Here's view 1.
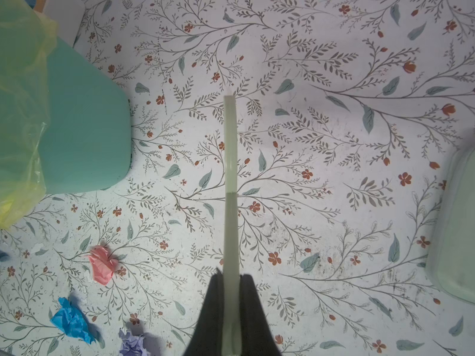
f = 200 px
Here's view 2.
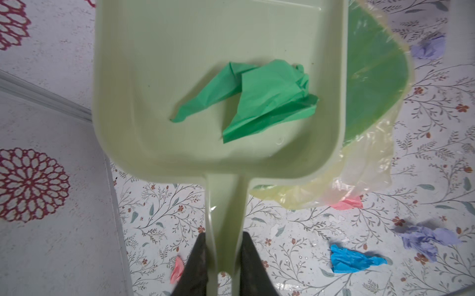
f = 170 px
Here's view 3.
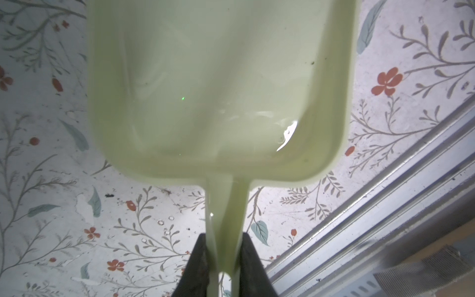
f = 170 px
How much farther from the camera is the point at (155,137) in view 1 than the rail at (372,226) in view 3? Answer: 184 mm
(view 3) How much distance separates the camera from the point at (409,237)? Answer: ~164 mm
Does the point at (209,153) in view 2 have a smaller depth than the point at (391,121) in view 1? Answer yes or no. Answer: yes
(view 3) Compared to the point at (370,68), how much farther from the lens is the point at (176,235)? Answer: ~53 mm
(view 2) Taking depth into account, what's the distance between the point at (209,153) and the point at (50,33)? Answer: ~542 mm
